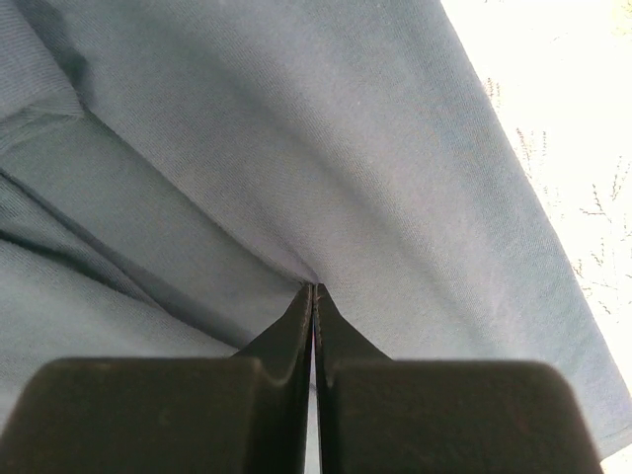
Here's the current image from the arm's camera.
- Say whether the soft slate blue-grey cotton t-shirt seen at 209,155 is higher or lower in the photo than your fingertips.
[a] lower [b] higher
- b
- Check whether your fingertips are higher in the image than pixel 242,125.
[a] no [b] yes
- a
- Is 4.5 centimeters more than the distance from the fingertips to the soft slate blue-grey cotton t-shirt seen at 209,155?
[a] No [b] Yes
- a
